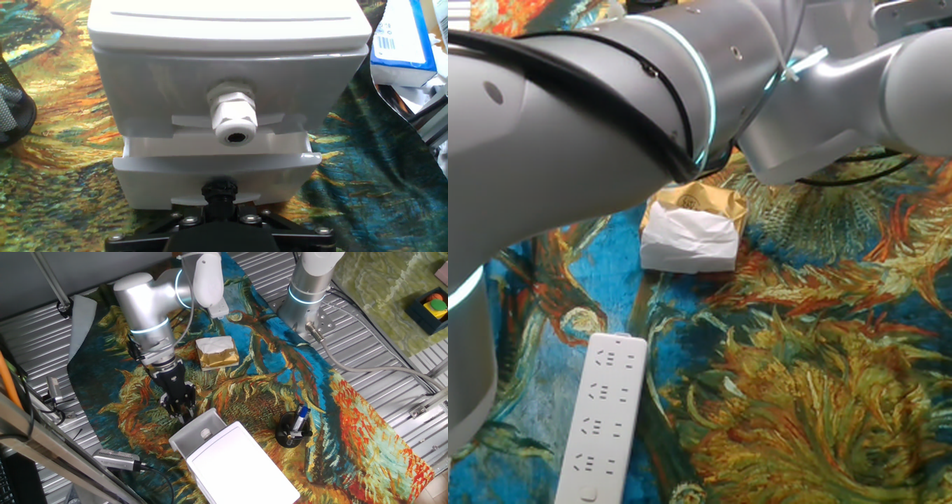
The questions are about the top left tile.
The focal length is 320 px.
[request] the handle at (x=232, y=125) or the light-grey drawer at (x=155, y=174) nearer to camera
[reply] handle
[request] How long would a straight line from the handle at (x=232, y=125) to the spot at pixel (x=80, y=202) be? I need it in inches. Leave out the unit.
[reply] 8.3
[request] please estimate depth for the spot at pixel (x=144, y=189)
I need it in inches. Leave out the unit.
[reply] 9.2
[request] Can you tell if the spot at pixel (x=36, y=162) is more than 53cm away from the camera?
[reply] Nope.
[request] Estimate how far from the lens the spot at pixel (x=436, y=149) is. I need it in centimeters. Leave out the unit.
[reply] 37.5
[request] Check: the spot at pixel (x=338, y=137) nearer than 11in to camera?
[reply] Nope.
